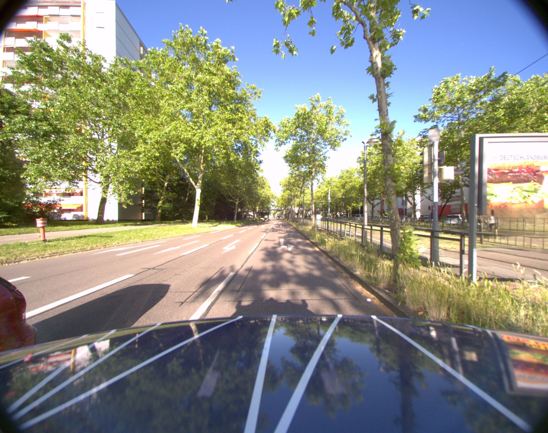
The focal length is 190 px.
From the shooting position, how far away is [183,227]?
847 inches

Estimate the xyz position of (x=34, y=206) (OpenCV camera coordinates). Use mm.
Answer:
(-18575, -946, 14888)

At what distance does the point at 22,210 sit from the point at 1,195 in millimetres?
1360

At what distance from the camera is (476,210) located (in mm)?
3208

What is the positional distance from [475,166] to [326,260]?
15.4ft

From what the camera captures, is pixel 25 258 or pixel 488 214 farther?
pixel 25 258

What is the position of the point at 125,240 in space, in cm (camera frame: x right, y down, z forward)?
(-997, 143, 1285)

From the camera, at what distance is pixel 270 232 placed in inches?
779

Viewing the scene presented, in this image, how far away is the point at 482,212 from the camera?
314 cm

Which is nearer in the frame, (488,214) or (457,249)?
(488,214)

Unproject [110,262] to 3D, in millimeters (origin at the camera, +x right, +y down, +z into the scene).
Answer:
(-6727, 1795, 7869)

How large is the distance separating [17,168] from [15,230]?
4.76 meters

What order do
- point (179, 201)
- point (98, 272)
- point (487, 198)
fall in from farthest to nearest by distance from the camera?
point (179, 201) > point (98, 272) > point (487, 198)

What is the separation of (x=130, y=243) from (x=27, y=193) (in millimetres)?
9822

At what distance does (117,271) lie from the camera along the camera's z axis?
6.49 m

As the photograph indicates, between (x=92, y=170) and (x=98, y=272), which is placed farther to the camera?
(x=92, y=170)

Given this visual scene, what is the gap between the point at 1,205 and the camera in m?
13.2

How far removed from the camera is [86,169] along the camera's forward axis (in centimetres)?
1673

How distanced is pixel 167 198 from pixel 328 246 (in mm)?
36338

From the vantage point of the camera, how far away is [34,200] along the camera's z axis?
1468cm

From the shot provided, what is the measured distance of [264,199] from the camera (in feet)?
197

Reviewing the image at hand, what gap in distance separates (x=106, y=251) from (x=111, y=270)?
512 centimetres

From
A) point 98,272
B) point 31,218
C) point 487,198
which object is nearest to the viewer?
point 487,198
